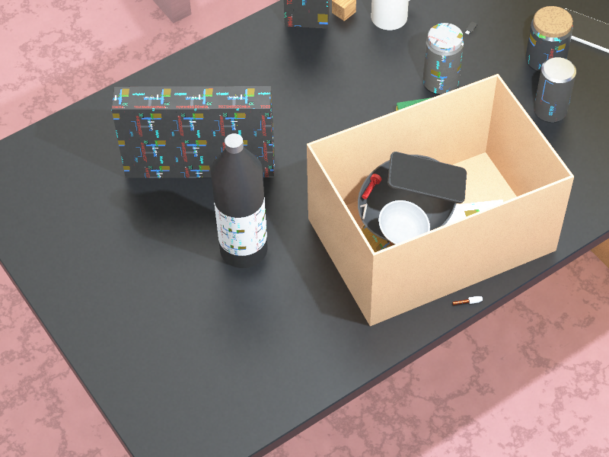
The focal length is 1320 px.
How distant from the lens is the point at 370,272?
2.205 m

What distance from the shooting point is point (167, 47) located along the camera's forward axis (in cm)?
387.5

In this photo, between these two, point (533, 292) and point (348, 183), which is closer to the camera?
point (348, 183)

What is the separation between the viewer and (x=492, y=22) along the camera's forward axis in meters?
2.759

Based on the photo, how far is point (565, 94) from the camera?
2531 mm

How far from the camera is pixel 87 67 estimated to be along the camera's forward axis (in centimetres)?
383.4

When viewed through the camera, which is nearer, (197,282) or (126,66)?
(197,282)

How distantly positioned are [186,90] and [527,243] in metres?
0.672

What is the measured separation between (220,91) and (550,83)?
0.632 metres

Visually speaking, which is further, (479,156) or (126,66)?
(126,66)

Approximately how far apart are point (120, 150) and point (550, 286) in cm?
135.8

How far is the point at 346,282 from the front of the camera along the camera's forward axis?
2.375 m

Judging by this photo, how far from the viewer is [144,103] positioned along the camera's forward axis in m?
2.377

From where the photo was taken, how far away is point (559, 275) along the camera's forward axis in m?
3.387

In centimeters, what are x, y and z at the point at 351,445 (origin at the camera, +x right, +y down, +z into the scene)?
(11.0, 51.3, 311.5)

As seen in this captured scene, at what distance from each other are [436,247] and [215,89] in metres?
0.507

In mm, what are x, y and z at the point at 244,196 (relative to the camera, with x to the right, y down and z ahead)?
(-101, -54, 2236)

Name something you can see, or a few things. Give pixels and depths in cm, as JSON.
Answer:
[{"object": "bottle", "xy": [239, 204], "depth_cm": 225.0}, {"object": "plug", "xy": [469, 301], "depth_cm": 234.9}]
